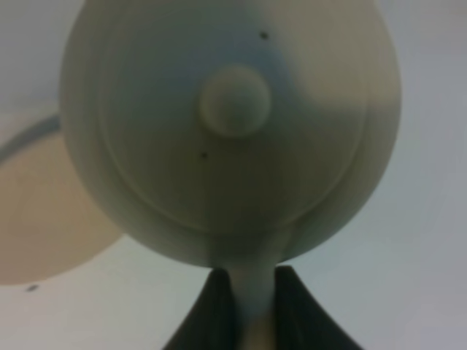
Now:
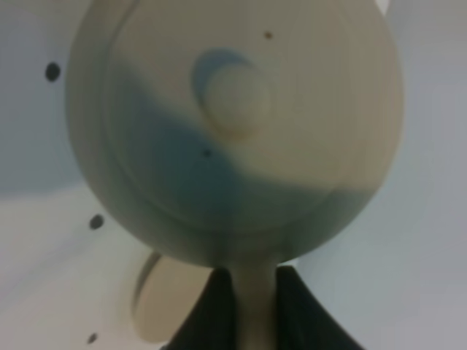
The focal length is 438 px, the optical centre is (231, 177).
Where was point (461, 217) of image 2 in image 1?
[444, 200]
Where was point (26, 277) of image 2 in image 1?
out of view
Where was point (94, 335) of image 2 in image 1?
out of view
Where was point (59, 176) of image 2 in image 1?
out of view
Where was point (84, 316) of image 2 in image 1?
out of view
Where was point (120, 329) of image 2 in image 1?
out of view
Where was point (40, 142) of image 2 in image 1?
out of view
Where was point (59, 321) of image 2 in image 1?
out of view
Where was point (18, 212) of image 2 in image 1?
out of view
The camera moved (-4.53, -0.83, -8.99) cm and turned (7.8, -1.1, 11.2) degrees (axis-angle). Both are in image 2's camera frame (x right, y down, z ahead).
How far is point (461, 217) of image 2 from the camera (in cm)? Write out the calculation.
Same point in image 1: (444, 200)
Lens distortion: small
With the camera's turn undone = (444, 200) rotated by (-7.8, 1.1, -11.2) degrees = (463, 217)
Shift in x = 463 − 461 = 2 px, too small to triangulate
Estimated depth ≈ 39.7 cm
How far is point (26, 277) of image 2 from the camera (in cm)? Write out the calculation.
Same point in image 1: out of view, so can't triangulate
Estimated depth ≈ 19.0 cm
